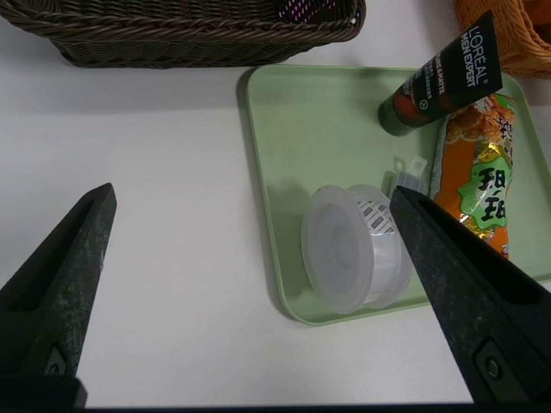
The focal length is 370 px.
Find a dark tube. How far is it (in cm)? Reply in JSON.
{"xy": [460, 76], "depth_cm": 33.1}
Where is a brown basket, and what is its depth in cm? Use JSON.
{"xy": [108, 33], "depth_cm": 26.6}
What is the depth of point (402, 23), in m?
0.478
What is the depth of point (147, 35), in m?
0.274
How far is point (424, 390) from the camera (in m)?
0.356
